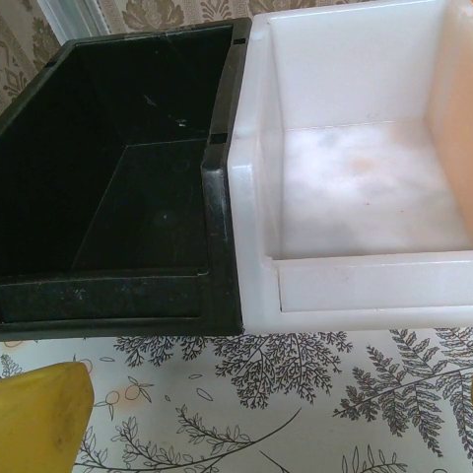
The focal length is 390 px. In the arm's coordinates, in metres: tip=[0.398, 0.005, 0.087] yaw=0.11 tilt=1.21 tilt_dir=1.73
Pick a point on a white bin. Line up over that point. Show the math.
White bin: pixel (378, 177)
Where the gripper would land: (302, 454)
Offset right in the picture ≈ 0.056 m
Offset up in the picture ≈ 0.151 m
Picture right, in the arm's axes = (cos(yaw), sin(yaw)) = (cos(0.11), sin(0.11)) = (0.994, 0.110)
Picture up, in the arm's axes = (-sin(yaw), cos(yaw)) = (-0.110, 0.994)
Move = offset right * picture right + offset up * picture up = 0.056 * (0.994, 0.110) + 0.151 * (-0.110, 0.994) = (0.039, 0.156) m
Goal = tip + move = (0.398, 0.005) + (0.039, 0.156) = (0.437, 0.161) m
Distance to move = sqrt(0.039^2 + 0.156^2) = 0.161 m
Lined up before moving (within 0.02 m)? 0.161 >= 0.02, so no
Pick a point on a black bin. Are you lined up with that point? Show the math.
Black bin: pixel (102, 187)
Where the gripper would land: (302, 454)
Offset right in the picture ≈ -0.127 m
Offset up in the picture ≈ 0.163 m
Picture right, in the arm's axes = (cos(yaw), sin(yaw)) = (cos(0.11), sin(0.11)) = (0.994, 0.110)
Picture up, in the arm's axes = (-sin(yaw), cos(yaw)) = (-0.110, 0.994)
Move = offset right * picture right + offset up * picture up = -0.127 * (0.994, 0.110) + 0.163 * (-0.110, 0.994) = (-0.144, 0.148) m
Goal = tip + move = (0.398, 0.005) + (-0.144, 0.148) = (0.254, 0.153) m
Distance to move = sqrt((-0.144)^2 + 0.148^2) = 0.206 m
Lined up (within 0.02 m)? 0.206 >= 0.02, so no
